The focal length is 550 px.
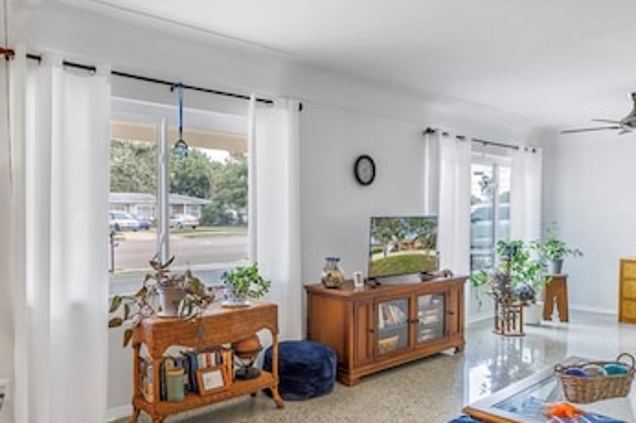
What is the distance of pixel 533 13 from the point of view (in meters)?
3.27

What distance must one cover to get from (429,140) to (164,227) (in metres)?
3.01

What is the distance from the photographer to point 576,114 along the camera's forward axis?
6.28 m

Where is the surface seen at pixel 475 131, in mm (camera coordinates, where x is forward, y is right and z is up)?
(6235, 1713, 861)

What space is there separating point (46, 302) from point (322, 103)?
258 centimetres

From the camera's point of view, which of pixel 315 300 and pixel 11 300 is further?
pixel 315 300

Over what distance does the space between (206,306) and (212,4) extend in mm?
1694

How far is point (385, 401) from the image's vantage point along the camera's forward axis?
3652mm

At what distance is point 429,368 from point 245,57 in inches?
111

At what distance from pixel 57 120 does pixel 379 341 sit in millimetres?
2742

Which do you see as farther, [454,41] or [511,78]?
[511,78]

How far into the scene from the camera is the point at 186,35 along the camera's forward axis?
3516 mm

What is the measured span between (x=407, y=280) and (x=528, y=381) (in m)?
2.23

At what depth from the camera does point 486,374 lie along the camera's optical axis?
436cm

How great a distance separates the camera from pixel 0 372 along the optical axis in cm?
276

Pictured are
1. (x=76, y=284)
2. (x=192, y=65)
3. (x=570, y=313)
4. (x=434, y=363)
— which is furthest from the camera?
(x=570, y=313)

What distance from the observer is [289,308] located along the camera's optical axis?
4.07m

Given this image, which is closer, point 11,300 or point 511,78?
point 11,300

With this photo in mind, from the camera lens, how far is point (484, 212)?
6.65m

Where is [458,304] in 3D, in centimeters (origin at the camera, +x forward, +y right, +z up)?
(503, 127, -85)

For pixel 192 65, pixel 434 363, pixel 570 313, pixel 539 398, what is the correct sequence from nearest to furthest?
1. pixel 539 398
2. pixel 192 65
3. pixel 434 363
4. pixel 570 313

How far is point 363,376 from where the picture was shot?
4093 mm

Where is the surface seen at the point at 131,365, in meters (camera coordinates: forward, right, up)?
(3.29, -1.16, -0.96)
